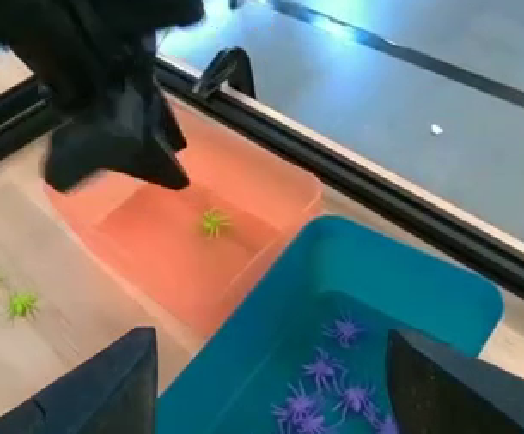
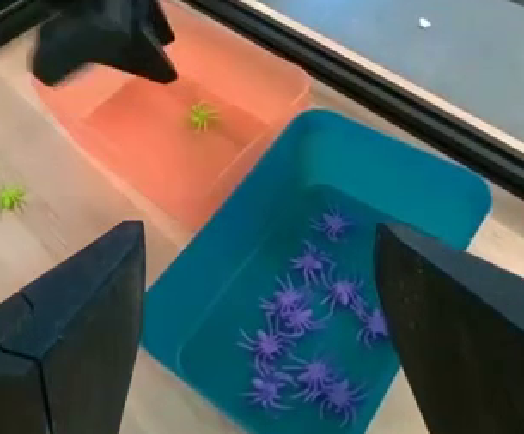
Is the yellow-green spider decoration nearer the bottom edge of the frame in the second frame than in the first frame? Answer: no
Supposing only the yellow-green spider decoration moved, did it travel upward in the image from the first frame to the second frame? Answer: yes
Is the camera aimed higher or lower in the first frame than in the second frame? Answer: higher
